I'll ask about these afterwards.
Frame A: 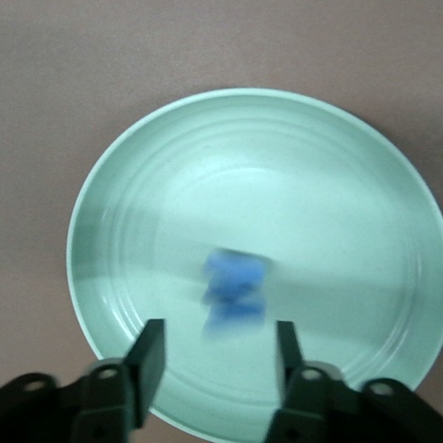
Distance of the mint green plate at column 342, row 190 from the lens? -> 19.9 cm
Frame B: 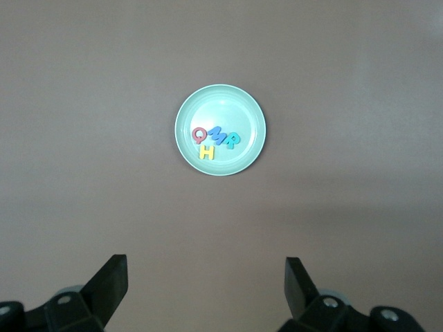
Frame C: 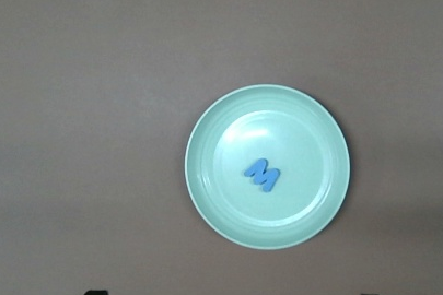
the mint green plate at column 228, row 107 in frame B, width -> 20.1 cm
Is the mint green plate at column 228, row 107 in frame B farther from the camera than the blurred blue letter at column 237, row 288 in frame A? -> Yes
